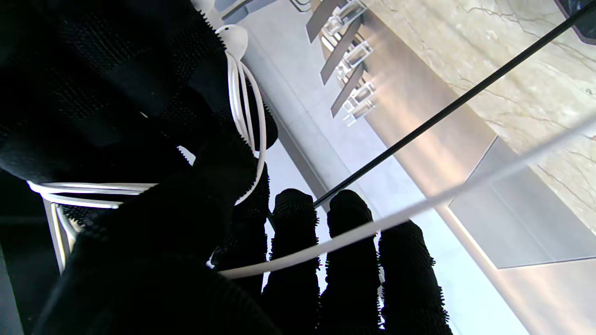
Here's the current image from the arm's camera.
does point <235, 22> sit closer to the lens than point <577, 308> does No.
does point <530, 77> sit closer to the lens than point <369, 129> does Yes.
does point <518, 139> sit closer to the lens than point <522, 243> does Yes.
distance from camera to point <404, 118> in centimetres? ~48.1cm.
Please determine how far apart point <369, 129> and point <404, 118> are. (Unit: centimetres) ~6.8cm.
